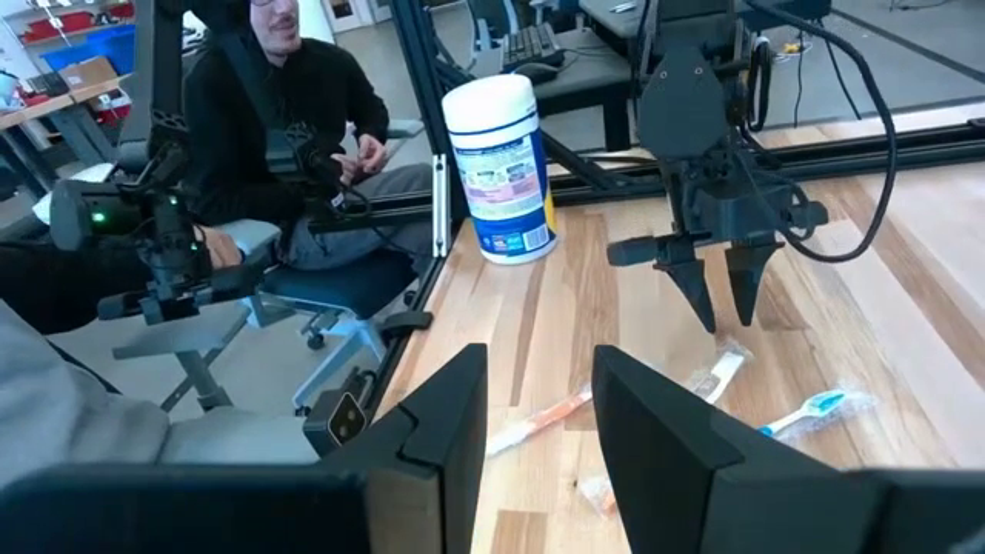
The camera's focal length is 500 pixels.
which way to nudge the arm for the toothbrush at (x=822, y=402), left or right right
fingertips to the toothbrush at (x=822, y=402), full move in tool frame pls right 9.5 inches / down 6.5 inches / forward 8.9 inches
